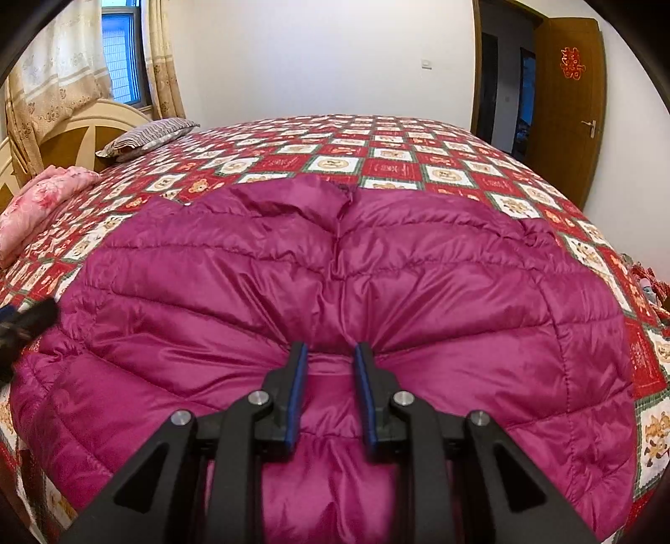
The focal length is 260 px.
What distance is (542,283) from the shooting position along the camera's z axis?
0.386ft

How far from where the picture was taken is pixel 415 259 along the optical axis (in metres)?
0.13

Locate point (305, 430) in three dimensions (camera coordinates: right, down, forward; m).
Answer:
(-0.008, 0.054, 0.084)

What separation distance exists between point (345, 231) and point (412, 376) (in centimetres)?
9.0

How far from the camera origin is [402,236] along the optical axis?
0.14 meters

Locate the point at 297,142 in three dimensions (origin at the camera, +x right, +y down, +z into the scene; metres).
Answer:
(-0.068, -0.323, 0.512)

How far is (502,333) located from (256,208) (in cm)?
16.2

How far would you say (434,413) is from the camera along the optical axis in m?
0.06

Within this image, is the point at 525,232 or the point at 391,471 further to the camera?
the point at 525,232

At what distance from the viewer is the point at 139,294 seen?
11.7 centimetres

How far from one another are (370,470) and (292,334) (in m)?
0.07

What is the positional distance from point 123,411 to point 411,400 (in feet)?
0.40

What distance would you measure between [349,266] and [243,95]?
7.042 feet

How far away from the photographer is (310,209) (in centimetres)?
15.3

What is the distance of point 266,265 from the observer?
0.13 metres

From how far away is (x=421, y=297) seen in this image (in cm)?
11.4

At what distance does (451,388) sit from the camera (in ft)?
0.29

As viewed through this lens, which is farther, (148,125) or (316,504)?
(148,125)

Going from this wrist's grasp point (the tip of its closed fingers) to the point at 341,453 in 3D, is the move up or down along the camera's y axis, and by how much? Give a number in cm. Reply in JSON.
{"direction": "down", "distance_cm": 2.3}

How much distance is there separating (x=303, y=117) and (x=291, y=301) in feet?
3.73

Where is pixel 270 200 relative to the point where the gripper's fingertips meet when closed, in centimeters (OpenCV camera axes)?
(-3.9, -9.2, 2.9)

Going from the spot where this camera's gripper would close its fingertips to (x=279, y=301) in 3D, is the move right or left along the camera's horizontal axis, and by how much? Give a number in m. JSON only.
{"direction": "left", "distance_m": 0.024}

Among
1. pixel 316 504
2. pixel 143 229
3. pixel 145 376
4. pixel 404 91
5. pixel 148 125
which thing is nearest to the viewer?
pixel 316 504

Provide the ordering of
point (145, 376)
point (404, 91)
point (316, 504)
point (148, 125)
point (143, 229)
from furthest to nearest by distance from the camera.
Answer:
point (404, 91) > point (148, 125) > point (143, 229) > point (145, 376) > point (316, 504)

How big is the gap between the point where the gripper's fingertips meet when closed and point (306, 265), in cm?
4.8

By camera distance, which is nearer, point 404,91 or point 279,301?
point 279,301

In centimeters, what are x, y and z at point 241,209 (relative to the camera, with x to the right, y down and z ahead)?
(-5.9, -5.2, 16.2)
